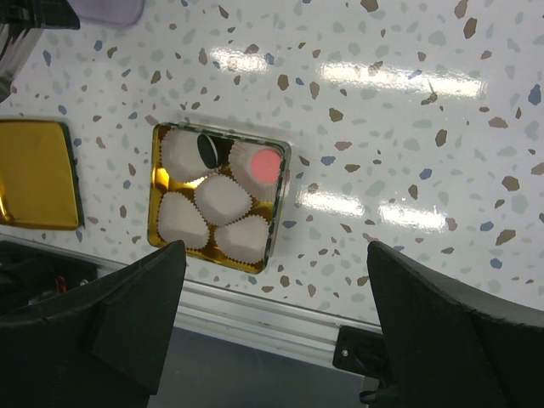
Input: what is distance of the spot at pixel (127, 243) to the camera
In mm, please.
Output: ~536 millimeters
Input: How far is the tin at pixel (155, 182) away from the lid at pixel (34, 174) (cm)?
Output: ~24.6 centimeters
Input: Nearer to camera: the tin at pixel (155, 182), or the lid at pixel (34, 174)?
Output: the tin
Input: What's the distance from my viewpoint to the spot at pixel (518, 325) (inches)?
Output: ~2.2 inches
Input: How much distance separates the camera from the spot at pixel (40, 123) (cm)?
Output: ~50.5 centimeters
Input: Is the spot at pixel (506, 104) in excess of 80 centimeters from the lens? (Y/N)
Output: N
